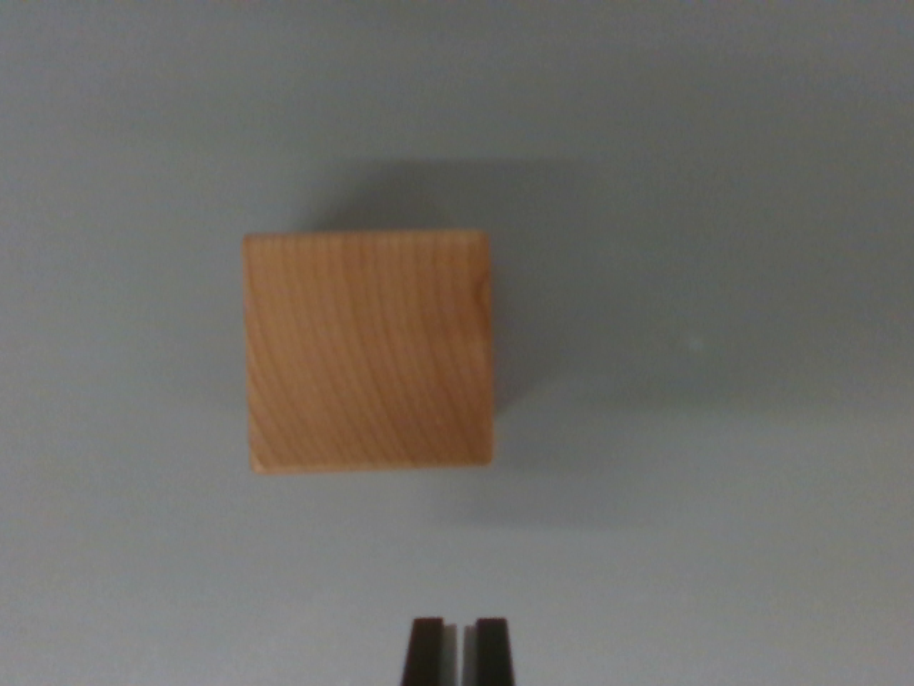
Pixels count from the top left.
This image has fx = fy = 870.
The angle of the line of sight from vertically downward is 4°.
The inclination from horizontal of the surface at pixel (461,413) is 2°.
